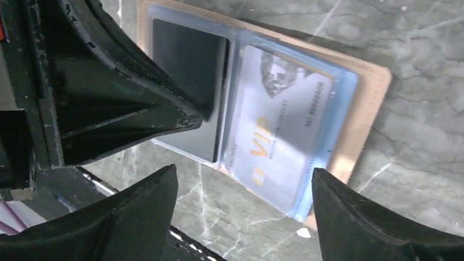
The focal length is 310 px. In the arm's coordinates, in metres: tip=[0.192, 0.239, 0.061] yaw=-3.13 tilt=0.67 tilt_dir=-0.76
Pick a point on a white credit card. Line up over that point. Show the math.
White credit card: pixel (280, 100)
Going straight down, the gripper lands at: (277, 143)
Gap right in the picture ≈ 0.000 m
Gap up in the picture ≈ 0.026 m
Picture right, in the arm's axes = (cos(yaw), sin(yaw)) = (cos(-3.13), sin(-3.13)) = (-1.000, -0.012)
Picture up, in the arm's axes = (-sin(yaw), cos(yaw)) = (0.012, -1.000)
Move = gap right × picture right + gap up × picture up = 0.000 × (-1.000, -0.012) + 0.026 × (0.012, -1.000) = (0.000, -0.026) m
New position = tip + move = (0.192, 0.239) + (0.000, -0.026) = (0.192, 0.213) m
Distance to move = √(0.000² + (-0.026)²) = 0.026 m
Lined up to begin with (within 0.02 m)? 0.026 ≥ 0.02, so no
